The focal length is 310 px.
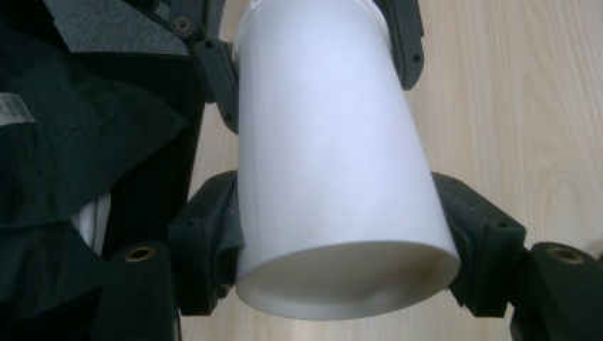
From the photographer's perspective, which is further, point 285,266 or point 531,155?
point 531,155

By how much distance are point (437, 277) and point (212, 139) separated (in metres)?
0.16

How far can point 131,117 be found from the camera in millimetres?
288

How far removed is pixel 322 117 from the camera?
0.08 metres

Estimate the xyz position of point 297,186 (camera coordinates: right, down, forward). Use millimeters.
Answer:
(-1, 4, 70)

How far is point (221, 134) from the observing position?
0.20 meters

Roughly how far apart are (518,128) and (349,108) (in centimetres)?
21.5

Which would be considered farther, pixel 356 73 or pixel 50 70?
pixel 50 70

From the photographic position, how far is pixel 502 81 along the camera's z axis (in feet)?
0.79

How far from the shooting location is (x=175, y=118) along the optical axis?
290 mm

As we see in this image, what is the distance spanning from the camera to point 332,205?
6.7 cm

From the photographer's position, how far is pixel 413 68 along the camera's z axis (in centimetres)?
9.9

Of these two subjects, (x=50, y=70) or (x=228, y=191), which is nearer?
(x=228, y=191)

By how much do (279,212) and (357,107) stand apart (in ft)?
0.11

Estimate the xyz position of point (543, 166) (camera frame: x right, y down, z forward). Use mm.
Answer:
(177, -3, 223)

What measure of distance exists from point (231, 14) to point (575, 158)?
0.28 metres

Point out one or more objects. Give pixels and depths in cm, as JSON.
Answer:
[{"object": "cup", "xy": [327, 155], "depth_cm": 7.2}]

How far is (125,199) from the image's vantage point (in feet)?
0.89
